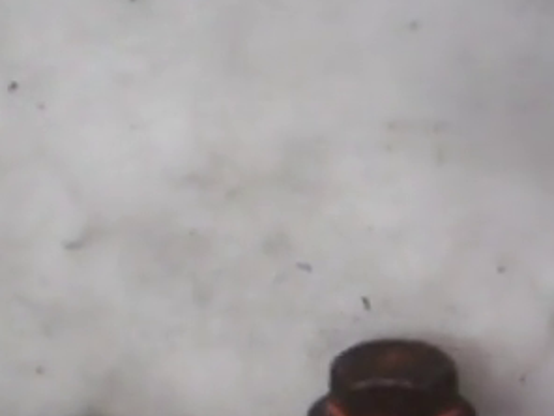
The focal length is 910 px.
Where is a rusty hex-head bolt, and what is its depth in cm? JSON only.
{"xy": [393, 400], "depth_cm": 10.4}
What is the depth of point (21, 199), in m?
0.113
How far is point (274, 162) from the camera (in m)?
0.110
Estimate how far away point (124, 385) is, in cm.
11.7
